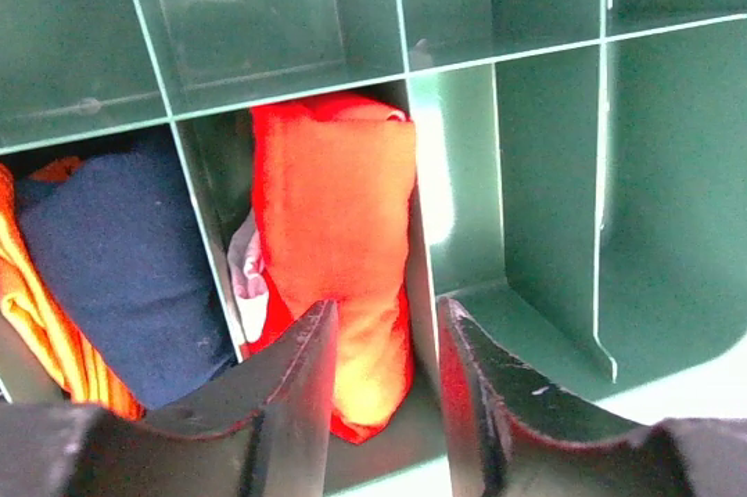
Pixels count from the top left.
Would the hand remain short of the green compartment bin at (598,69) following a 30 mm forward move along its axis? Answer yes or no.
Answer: Yes.
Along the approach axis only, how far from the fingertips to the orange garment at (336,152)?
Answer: Around 26 mm.
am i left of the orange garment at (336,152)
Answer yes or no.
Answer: No.
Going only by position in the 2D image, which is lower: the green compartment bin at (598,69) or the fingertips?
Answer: The fingertips.
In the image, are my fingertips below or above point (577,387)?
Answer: Above.
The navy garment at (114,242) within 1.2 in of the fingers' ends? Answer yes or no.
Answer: No.
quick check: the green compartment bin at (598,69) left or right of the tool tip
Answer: Right.
